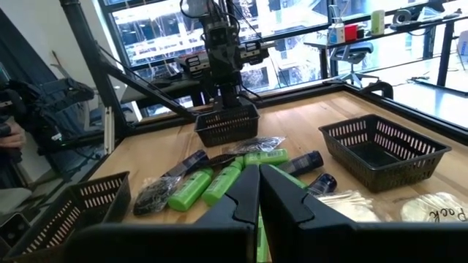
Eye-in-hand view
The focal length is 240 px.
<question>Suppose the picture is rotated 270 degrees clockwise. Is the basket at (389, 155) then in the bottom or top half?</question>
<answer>top</answer>
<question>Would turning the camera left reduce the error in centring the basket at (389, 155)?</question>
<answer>no</answer>
